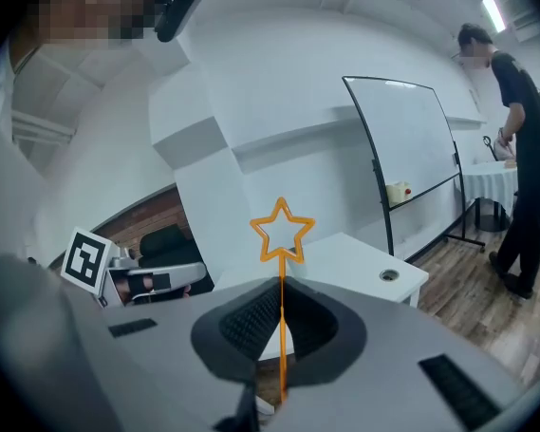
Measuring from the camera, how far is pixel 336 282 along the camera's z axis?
45.2 cm

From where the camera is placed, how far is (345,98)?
2.504ft

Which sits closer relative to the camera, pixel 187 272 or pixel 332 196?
pixel 187 272

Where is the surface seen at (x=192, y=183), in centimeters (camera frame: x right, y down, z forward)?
(-48.2, -19.5, 82.4)

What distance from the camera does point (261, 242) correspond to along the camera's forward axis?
0.858 meters

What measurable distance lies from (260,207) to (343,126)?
2.931 ft

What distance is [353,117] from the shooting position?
0.779 m

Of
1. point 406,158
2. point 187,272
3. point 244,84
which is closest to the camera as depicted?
point 187,272

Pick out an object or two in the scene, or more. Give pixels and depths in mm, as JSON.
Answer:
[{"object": "thin shaft", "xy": [282, 279], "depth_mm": 104}]

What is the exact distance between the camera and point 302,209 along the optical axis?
3.332ft

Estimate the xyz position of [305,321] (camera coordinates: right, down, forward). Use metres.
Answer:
(0.021, 0.067, 0.078)

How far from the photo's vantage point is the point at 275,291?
97mm

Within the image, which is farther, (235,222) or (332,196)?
(332,196)

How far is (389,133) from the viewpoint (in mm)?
633

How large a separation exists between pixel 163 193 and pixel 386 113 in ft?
5.605

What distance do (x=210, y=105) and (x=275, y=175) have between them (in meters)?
0.594

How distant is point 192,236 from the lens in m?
1.058

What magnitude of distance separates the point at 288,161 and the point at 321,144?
284mm
